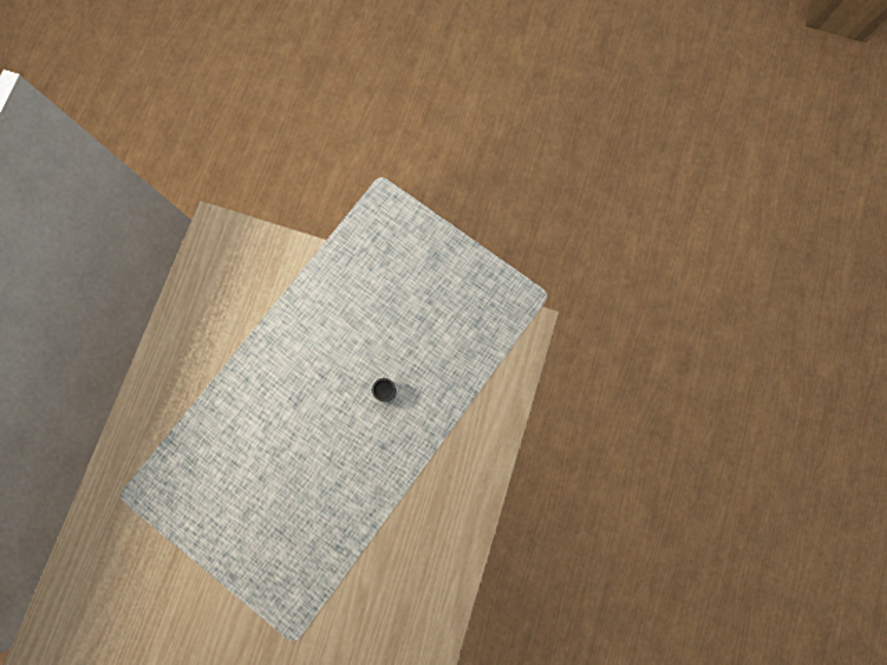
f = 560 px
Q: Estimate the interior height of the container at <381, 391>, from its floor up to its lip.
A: 1.7 cm
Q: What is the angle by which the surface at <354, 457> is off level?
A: 0 deg
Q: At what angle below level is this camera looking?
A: 80 deg
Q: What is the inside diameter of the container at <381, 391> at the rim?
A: 2.9 cm
